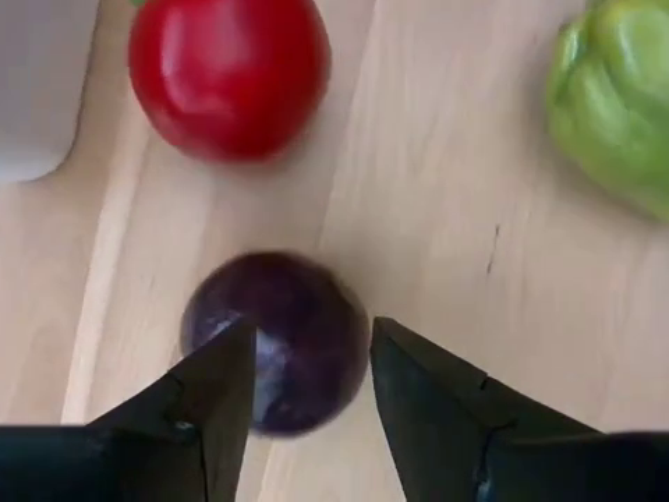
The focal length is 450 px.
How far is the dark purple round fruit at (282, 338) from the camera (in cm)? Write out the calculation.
True span ≈ 6.1 cm
Edges: (219, 268), (343, 406)
Span in pixels = sqrt((343 - 219)^2 + (406 - 268)^2) = 186 px
Distance from the camera = focal length * true span / span in pixels = 450 * 6.1 / 186 = 14.8 cm
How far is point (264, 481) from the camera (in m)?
0.20
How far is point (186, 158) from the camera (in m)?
0.19
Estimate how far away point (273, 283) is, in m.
0.14
